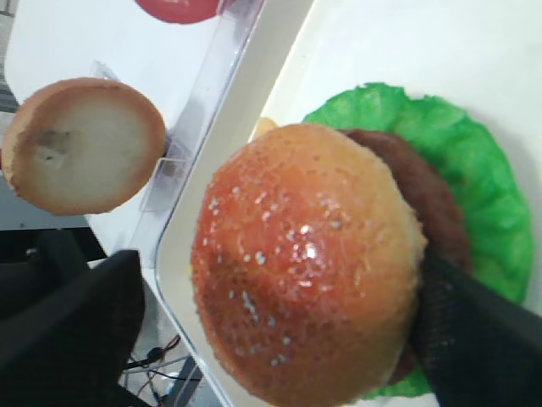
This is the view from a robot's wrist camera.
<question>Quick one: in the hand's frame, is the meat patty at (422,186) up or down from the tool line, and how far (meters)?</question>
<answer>0.021 meters up.</answer>
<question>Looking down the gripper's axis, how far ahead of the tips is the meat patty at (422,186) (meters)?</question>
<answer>Roughly 0.018 meters.</answer>
